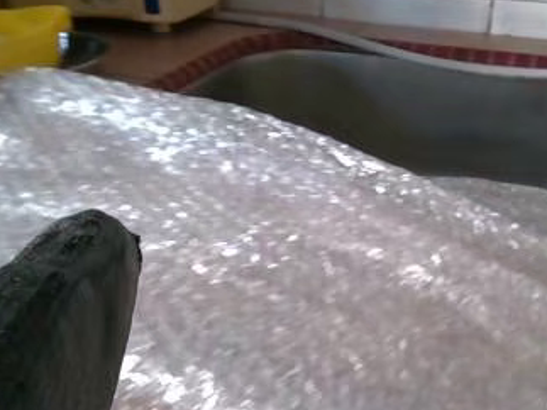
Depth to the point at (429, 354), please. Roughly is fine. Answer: 248 millimetres.
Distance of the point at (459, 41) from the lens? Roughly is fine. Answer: 702 millimetres.
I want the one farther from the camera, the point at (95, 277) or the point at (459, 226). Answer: The point at (459, 226).
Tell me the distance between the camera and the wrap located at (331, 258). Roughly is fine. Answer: 293 millimetres.
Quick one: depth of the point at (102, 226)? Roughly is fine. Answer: 93 millimetres.
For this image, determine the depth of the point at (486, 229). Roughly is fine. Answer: 301 millimetres.
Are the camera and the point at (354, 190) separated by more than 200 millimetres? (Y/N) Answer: Y.
